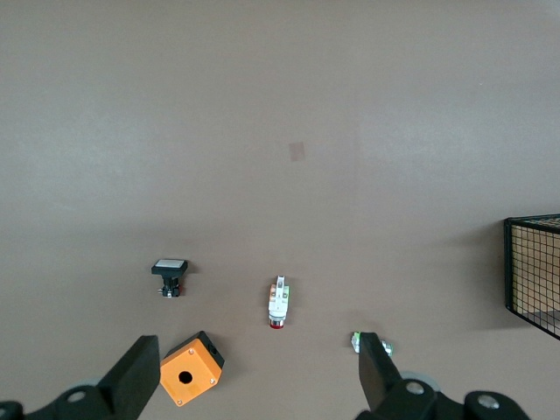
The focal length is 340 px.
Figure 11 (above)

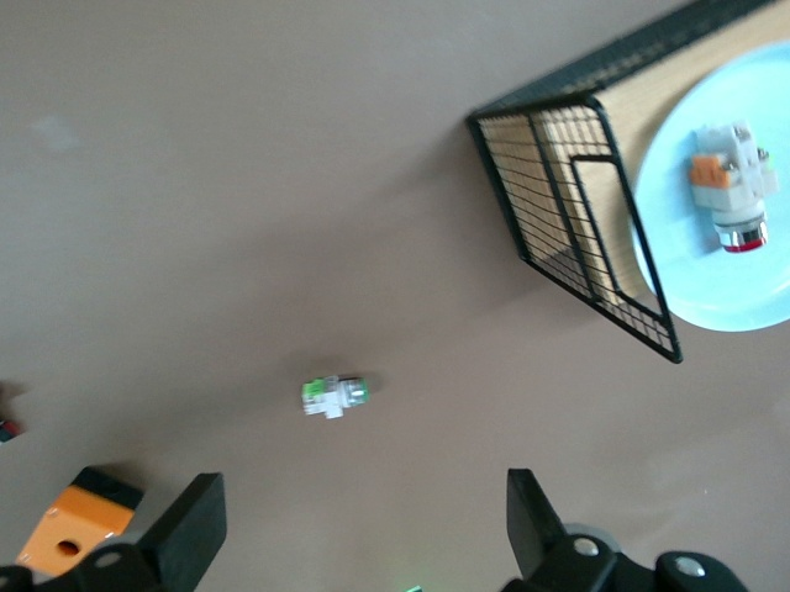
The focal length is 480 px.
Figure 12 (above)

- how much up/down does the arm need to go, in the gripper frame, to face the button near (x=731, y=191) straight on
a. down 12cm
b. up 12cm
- b.
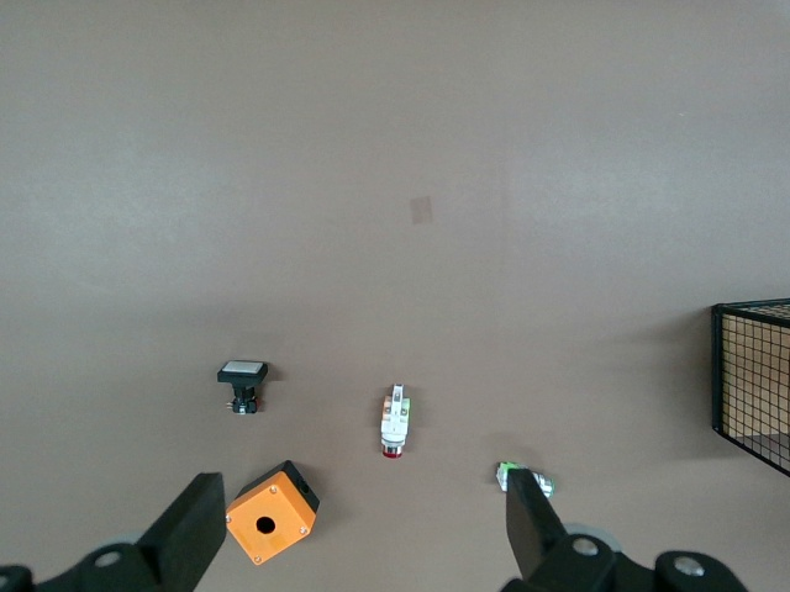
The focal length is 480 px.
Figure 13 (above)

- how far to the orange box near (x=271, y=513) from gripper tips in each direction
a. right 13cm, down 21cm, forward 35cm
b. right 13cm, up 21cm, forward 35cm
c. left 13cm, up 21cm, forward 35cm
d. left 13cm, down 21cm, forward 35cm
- d.
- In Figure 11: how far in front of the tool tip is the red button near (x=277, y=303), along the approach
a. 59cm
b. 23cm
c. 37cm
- c.
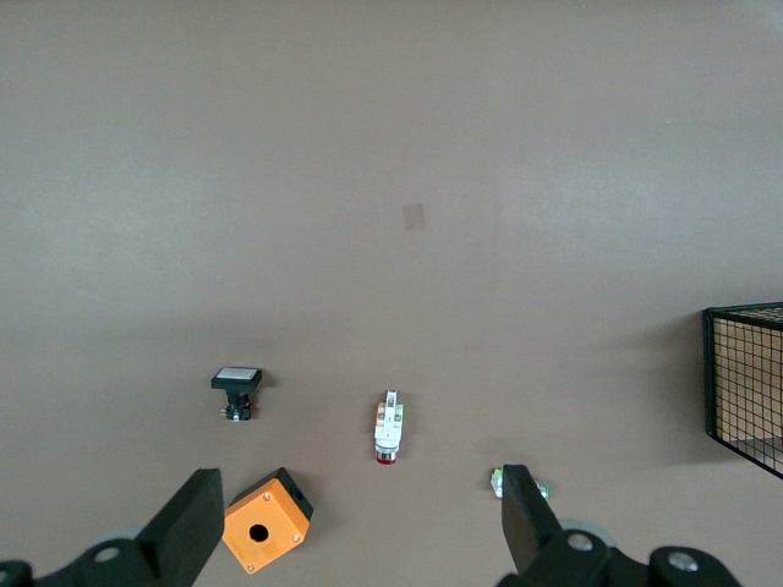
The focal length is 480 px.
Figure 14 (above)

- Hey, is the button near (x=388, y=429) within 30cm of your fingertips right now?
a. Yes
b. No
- b.
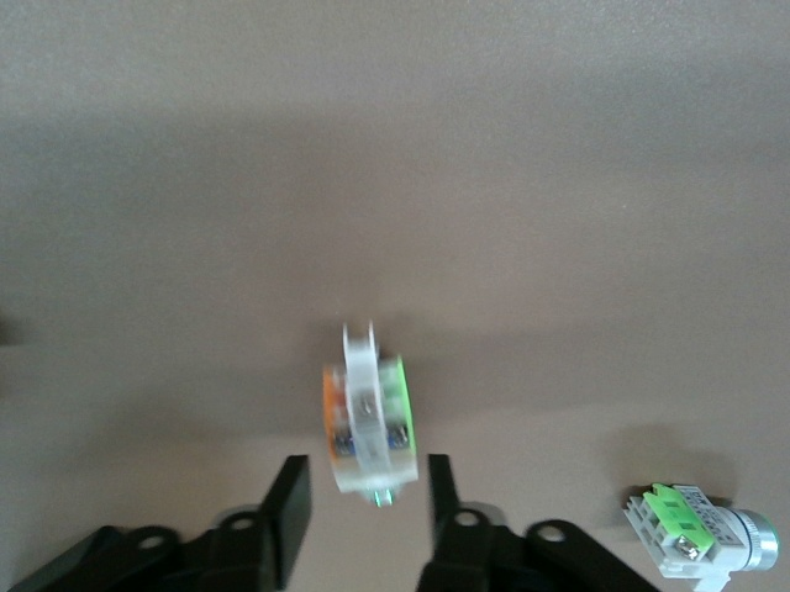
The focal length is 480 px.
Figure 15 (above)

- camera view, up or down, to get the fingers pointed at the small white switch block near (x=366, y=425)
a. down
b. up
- b.
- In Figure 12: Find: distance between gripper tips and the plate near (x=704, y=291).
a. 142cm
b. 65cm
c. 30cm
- c.
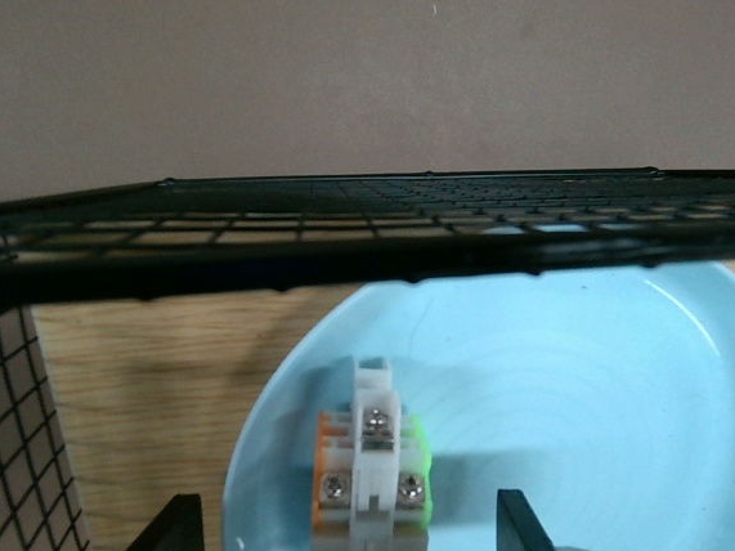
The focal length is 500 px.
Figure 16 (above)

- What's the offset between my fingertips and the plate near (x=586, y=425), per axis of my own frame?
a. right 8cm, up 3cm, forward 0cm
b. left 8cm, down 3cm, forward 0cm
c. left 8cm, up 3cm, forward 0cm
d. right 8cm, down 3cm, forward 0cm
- a.
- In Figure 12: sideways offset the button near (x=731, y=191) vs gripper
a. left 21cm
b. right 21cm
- b.
